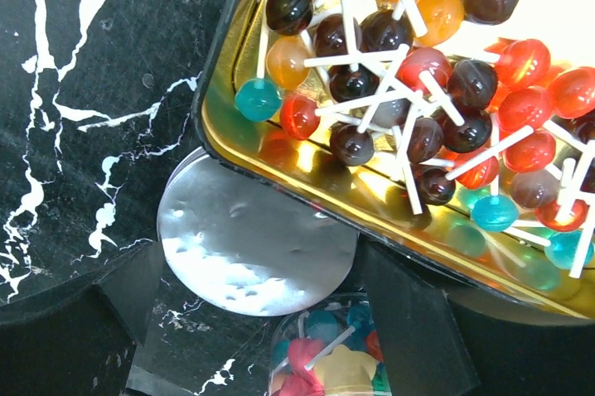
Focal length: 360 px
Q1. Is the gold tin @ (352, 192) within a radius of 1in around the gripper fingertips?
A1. no

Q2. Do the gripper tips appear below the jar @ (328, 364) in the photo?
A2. no

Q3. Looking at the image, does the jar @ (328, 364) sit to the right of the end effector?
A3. yes

